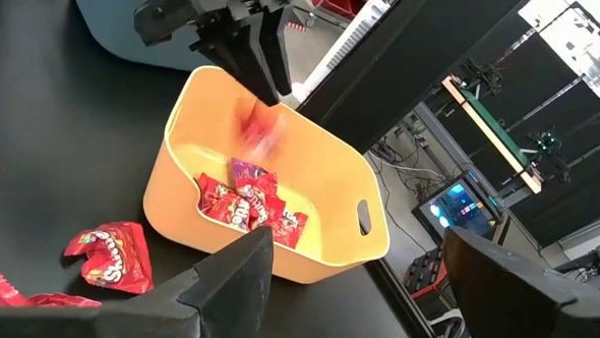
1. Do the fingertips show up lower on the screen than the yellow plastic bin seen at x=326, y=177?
yes
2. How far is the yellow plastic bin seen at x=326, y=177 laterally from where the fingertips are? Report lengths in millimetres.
11 millimetres to the left
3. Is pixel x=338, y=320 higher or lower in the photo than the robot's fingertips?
lower
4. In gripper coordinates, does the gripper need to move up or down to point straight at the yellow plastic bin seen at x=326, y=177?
down
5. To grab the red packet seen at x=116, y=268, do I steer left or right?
left
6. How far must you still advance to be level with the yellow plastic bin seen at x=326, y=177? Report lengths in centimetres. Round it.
about 38 centimetres
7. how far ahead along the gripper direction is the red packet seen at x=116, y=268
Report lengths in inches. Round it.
about 6 inches
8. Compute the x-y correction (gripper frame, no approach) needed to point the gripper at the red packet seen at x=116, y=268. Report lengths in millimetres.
190 millimetres to the left; 108 millimetres down
